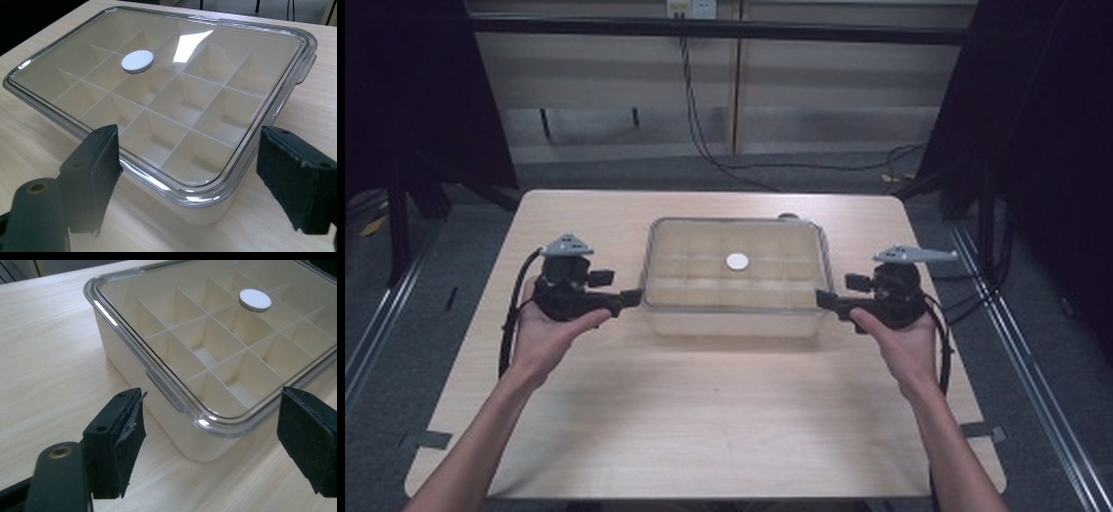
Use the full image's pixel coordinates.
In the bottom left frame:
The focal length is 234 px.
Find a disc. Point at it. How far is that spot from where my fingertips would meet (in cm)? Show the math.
Where the fingertips would meet: at (208, 404), depth ≈ 11.4 cm
Disc: at (254, 299), depth ≈ 24.7 cm
Forward = object depth - fingertip depth = 24.7 - 11.4 = 13.3 cm
Right of the fingertips ≈ 6.0 cm
Down from the fingertips ≈ -10.3 cm
Distance = √(forward² + right² + down²) = √(13.3² + 6.0² + (-10.3)²) = 17.9 cm
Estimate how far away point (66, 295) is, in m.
0.33
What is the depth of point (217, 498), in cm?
20.2
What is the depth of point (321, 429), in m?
0.07
